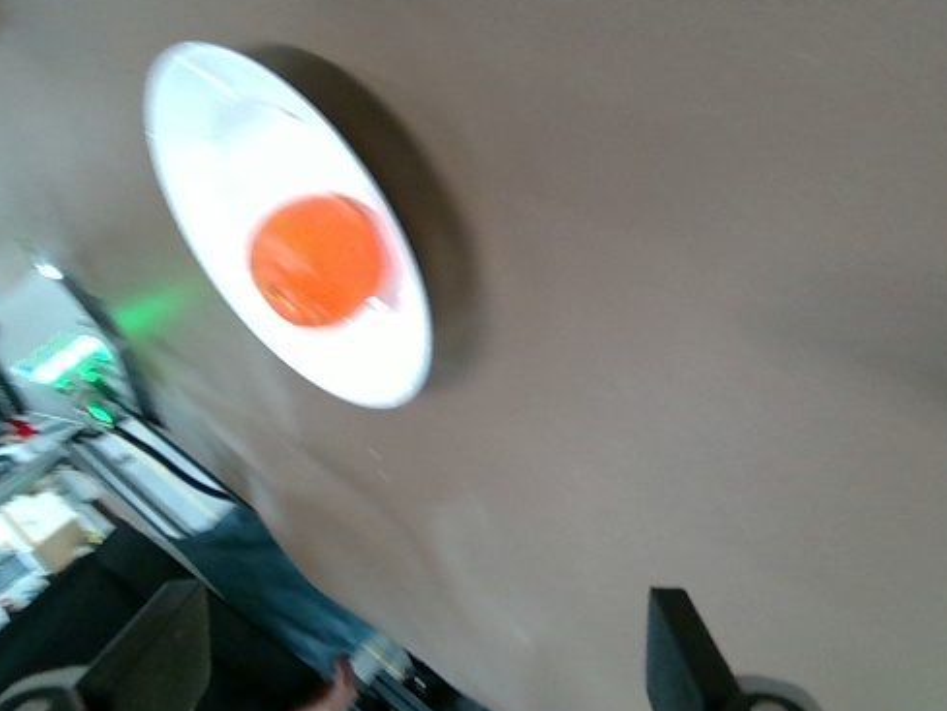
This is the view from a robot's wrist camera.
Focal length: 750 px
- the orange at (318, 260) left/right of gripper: Left
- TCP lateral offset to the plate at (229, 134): Left by 5.1 inches
